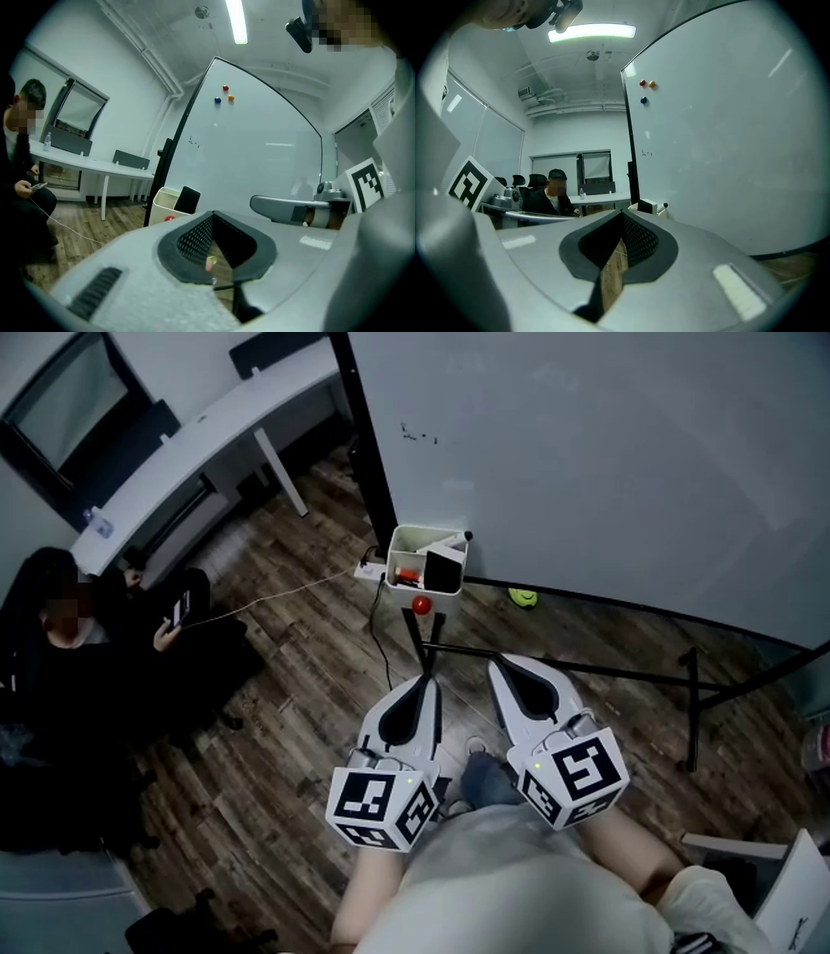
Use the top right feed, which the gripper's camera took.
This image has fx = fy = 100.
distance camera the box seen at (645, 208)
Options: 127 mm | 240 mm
240 mm
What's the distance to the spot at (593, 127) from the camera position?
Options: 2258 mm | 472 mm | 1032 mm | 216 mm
2258 mm
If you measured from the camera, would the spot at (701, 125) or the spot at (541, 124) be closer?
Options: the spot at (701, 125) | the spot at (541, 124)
the spot at (701, 125)
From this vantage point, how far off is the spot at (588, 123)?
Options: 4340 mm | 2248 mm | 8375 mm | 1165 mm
2248 mm
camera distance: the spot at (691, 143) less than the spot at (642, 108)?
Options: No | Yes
Yes
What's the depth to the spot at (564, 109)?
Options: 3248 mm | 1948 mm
1948 mm
